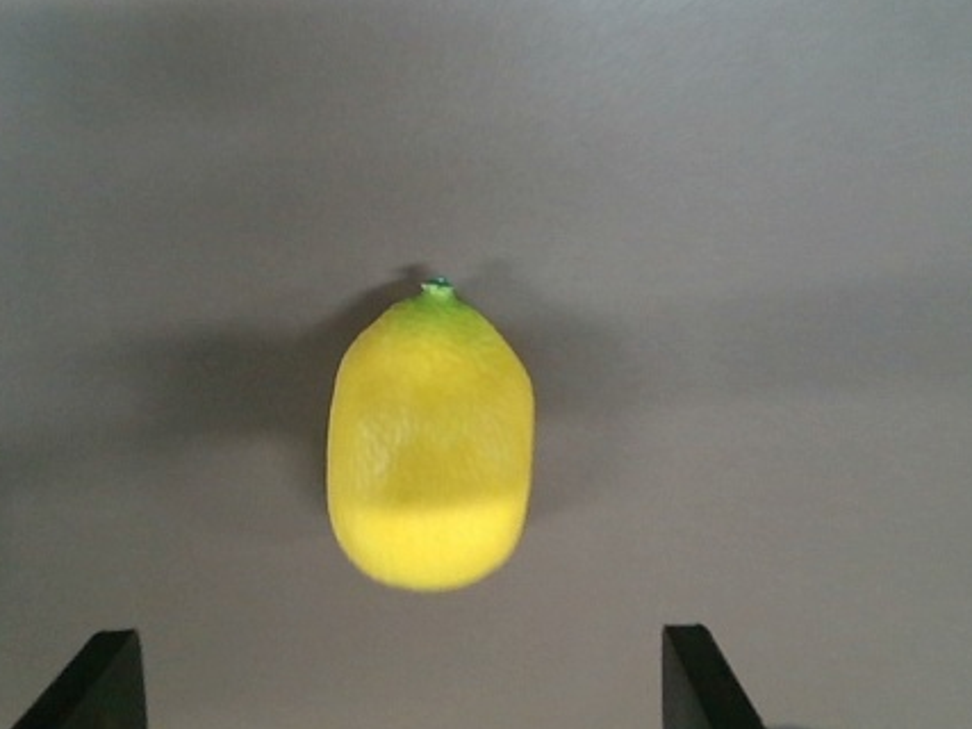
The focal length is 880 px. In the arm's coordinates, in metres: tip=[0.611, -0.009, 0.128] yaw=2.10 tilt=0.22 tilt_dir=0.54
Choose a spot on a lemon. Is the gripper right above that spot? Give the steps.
Lemon: pixel (429, 440)
Going straight down, the gripper lands at: (418, 444)
Error right in the picture ≈ 0.003 m
Error up in the picture ≈ 0.001 m
Picture right, in the arm's axes = (cos(yaw), sin(yaw)) = (cos(2.10), sin(2.10)) = (-0.505, 0.863)
Picture up, in the arm's axes = (-sin(yaw), cos(yaw)) = (-0.863, -0.505)
Move = error right * picture right + error up * picture up = 0.003 * (-0.505, 0.863) + 0.001 * (-0.863, -0.505) = (-0.002, 0.002) m
Target = tip + move = (0.611, -0.009) + (-0.002, 0.002) = (0.609, -0.007) m
Distance to move = sqrt((-0.002)^2 + 0.002^2) = 0.003 m
Lined up (within 0.02 m)? 0.003 < 0.02, so yes
